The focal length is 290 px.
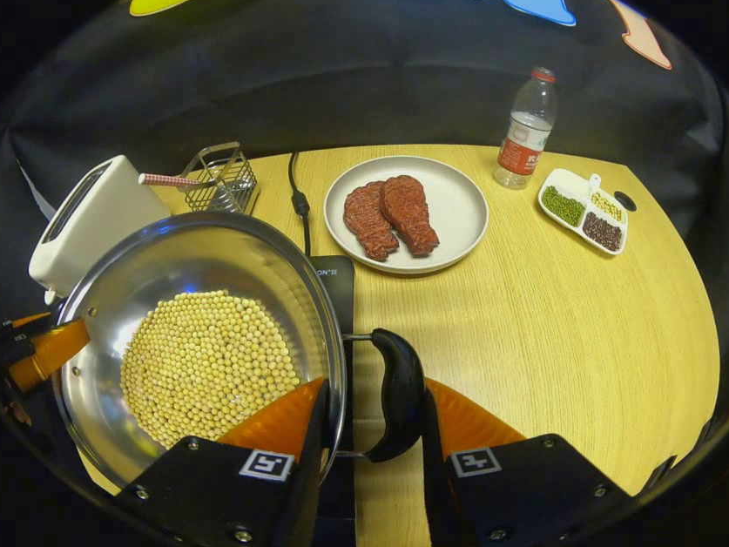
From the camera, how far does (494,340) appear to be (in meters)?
0.27

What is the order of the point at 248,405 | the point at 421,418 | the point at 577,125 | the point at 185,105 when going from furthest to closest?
the point at 577,125, the point at 185,105, the point at 248,405, the point at 421,418

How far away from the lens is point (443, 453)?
74mm

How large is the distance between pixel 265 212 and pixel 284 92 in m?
0.24

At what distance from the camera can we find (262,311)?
9.09 inches

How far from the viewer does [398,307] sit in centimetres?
30.2

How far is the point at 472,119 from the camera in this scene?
1.364 feet

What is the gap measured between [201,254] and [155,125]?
0.39 m

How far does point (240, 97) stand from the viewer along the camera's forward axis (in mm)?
352

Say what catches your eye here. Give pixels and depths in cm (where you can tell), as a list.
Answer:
- pot [190, 253]: 22.8 cm
- cooktop [329, 275]
- wooden table [573, 341]: 24.8 cm
- water bottle [525, 131]
- divided dish [583, 219]: 31.8 cm
- cord [299, 197]

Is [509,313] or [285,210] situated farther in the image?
[285,210]

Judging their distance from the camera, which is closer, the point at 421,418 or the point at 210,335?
the point at 421,418

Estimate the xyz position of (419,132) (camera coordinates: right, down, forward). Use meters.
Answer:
(0.103, -0.298, 0.455)

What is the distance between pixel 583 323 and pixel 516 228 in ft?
0.57

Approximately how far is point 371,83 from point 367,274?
1.175 feet

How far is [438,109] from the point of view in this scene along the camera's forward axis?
404 mm

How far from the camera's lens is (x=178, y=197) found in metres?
0.42

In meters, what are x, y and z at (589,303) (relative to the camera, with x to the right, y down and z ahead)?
(0.283, 0.045, 0.267)
